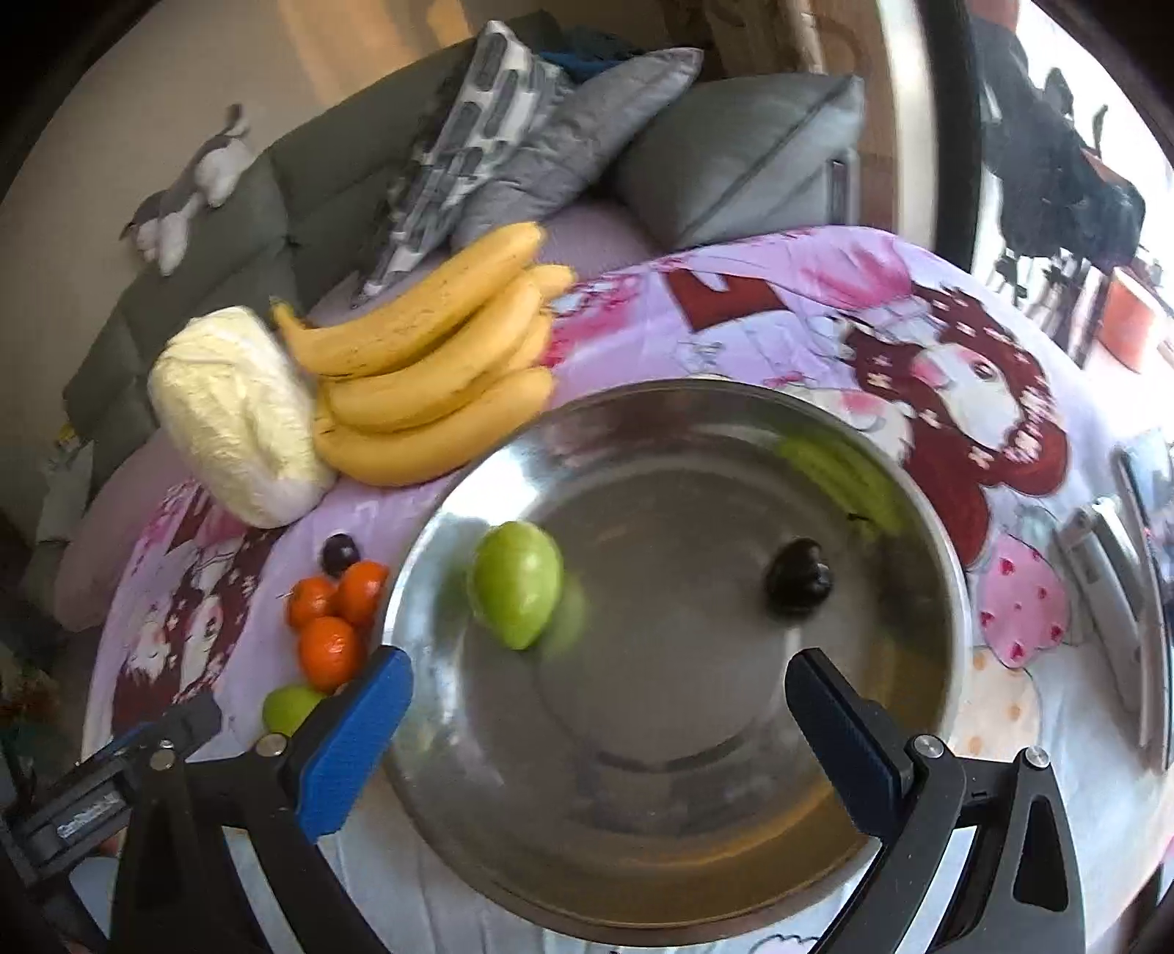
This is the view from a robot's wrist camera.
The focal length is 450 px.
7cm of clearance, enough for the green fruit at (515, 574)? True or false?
true
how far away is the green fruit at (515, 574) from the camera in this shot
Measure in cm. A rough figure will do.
18cm
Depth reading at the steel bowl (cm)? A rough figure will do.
15cm
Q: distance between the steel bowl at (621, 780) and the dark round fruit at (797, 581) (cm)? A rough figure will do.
10cm
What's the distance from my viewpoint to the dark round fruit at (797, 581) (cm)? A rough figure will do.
16cm
